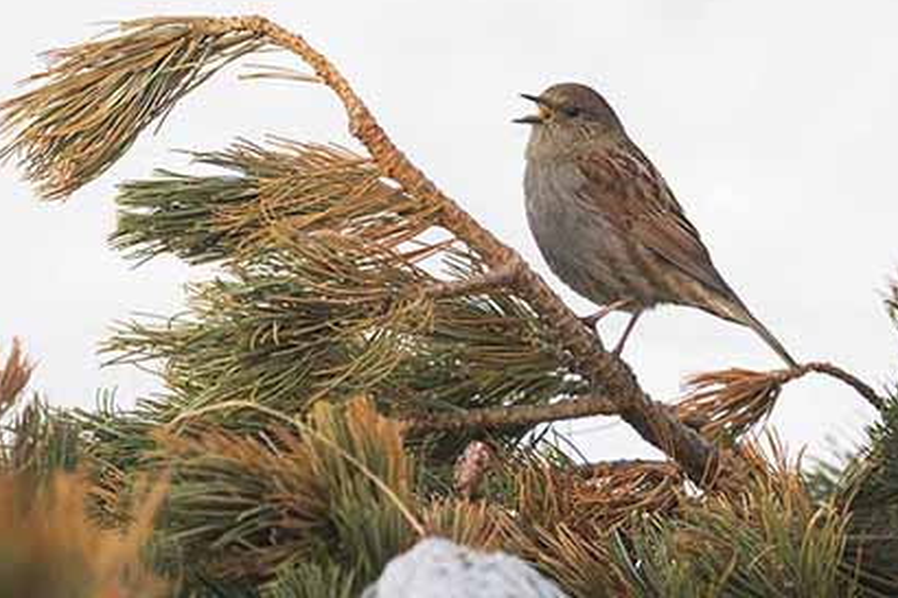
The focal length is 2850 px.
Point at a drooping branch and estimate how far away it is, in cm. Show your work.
Location: (182, 62)
Edges: (51, 55), (728, 456)
Size in the image = sqrt((728 - 51)^2 + (456 - 55)^2) = 787 px
Actual size: about 24.9 cm
Depth = focal length * actual size / size in the image = 2850 * 24.9 / 787 = 90.2 cm
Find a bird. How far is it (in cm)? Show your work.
Location: (616, 217)
Edges: (520, 95), (789, 366)
Size in the image = sqrt((789 - 520)^2 + (366 - 95)^2) = 382 px
Actual size: about 15.7 cm
Depth = focal length * actual size / size in the image = 2850 * 15.7 / 382 = 117.1 cm
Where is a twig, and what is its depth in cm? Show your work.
Location: (513, 266)
Edges: (255, 16), (715, 480)
Size in the image = sqrt((715 - 255)^2 + (480 - 16)^2) = 653 px
Actual size: about 20.5 cm
Depth = focal length * actual size / size in the image = 2850 * 20.5 / 653 = 89.5 cm
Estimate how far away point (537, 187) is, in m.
1.190
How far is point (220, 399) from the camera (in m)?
0.866
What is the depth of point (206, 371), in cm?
87.8
